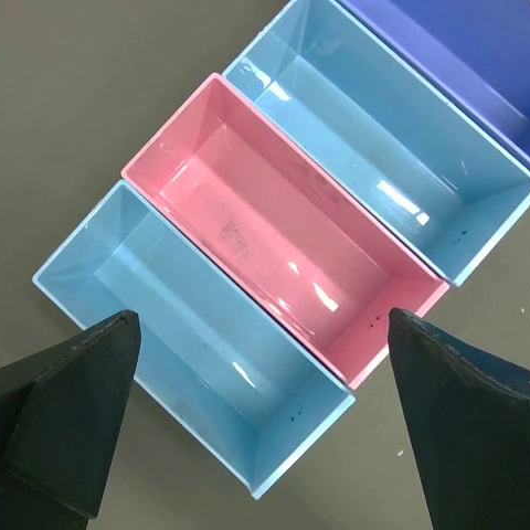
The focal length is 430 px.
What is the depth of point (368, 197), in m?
0.296
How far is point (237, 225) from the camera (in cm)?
29.5
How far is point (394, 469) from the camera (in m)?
0.295
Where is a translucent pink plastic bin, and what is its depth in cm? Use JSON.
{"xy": [224, 176], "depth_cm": 29.5}
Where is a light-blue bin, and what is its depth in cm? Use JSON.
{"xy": [220, 364], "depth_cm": 29.7}
